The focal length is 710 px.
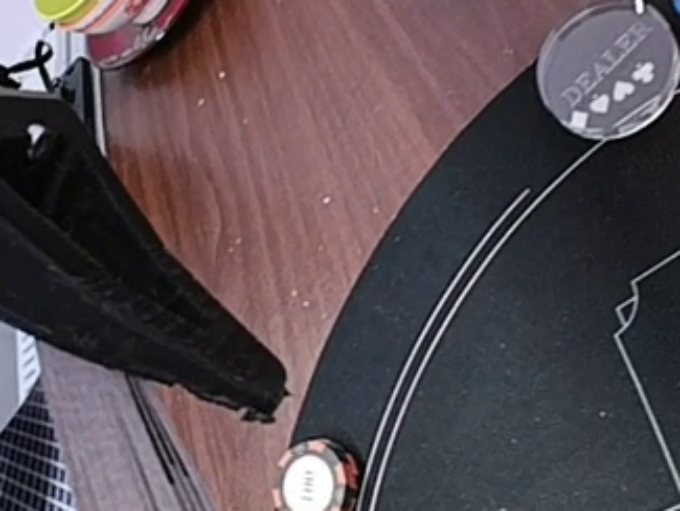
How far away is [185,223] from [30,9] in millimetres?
385

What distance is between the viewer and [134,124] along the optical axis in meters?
0.49

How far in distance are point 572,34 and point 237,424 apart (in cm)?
23.8

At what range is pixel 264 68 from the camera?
1.359 ft

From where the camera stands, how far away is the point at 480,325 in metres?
0.28

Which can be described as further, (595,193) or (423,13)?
(423,13)

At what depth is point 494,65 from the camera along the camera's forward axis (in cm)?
30.9

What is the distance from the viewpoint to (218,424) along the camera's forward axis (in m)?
0.35

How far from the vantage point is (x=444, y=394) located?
278mm

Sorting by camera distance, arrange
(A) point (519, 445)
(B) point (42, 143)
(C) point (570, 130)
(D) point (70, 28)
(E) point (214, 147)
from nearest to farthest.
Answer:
(B) point (42, 143)
(A) point (519, 445)
(C) point (570, 130)
(E) point (214, 147)
(D) point (70, 28)

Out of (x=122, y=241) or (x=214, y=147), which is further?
(x=214, y=147)

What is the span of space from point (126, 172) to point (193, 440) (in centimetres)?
20.7

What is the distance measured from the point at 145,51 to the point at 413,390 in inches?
12.70

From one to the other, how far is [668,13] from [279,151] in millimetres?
215

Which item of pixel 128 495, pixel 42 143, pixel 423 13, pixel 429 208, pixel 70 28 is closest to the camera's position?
pixel 128 495

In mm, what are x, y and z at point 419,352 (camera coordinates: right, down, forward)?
(33, 40, 291)

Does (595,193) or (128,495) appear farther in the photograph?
(595,193)

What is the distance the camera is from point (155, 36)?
47.1cm

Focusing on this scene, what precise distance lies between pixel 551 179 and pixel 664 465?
11.9 cm

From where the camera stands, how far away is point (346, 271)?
33.0 cm

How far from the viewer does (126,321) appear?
100 millimetres

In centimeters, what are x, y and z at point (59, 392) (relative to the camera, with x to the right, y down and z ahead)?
(-3.8, 1.9, 9.0)

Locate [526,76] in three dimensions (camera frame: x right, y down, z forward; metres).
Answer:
(0.081, -0.075, 0.292)
